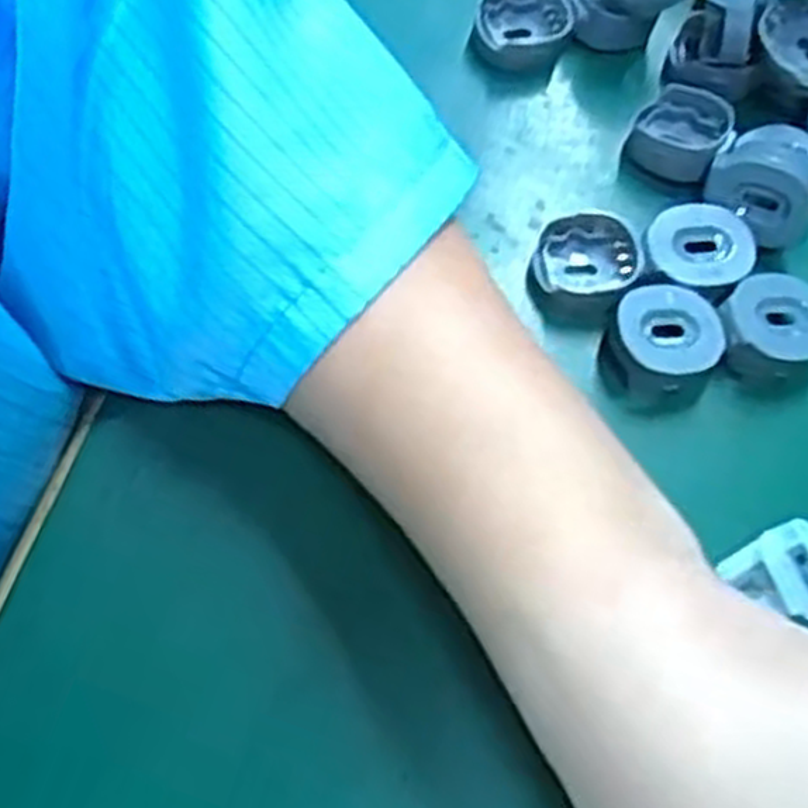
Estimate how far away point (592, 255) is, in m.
0.289
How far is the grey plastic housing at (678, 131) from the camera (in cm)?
31.6
